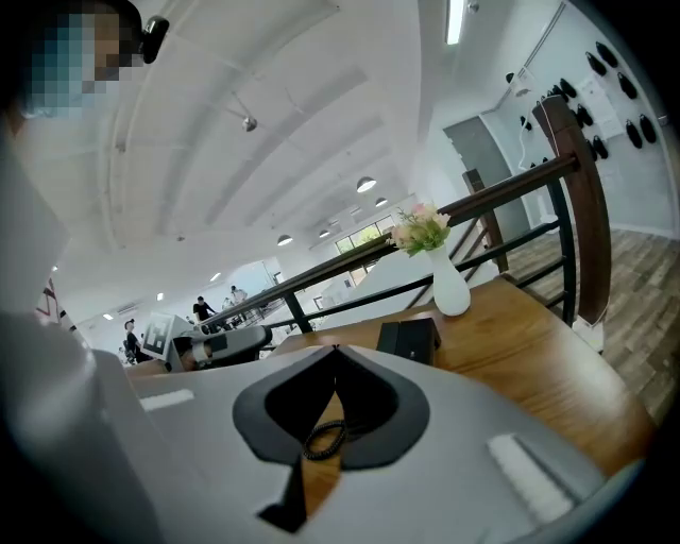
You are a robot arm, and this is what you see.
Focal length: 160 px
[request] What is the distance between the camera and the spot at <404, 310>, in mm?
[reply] About 576 mm
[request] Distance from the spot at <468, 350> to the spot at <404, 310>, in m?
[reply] About 0.299 m
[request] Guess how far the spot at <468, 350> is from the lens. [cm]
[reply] About 28.1 cm
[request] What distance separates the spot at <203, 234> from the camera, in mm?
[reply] About 4263 mm
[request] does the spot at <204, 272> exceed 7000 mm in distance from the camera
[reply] No
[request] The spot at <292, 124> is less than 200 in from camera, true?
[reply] Yes
